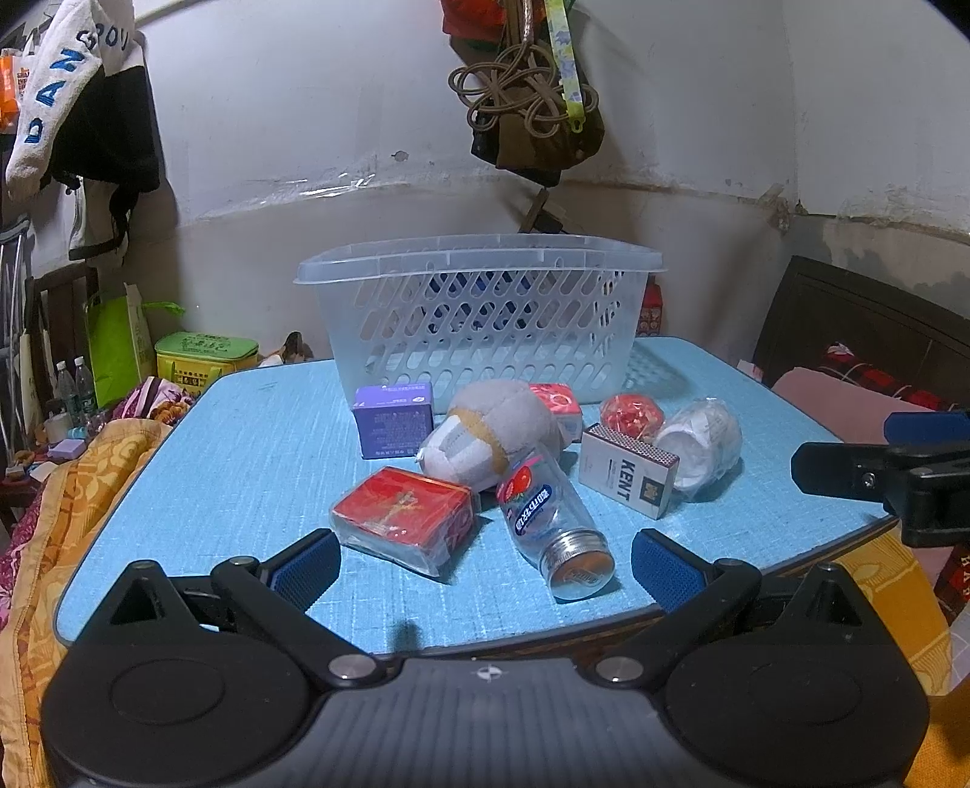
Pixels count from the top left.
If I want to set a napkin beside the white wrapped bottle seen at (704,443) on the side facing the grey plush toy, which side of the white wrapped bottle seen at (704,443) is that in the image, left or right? left
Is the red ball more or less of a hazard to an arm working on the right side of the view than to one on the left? more
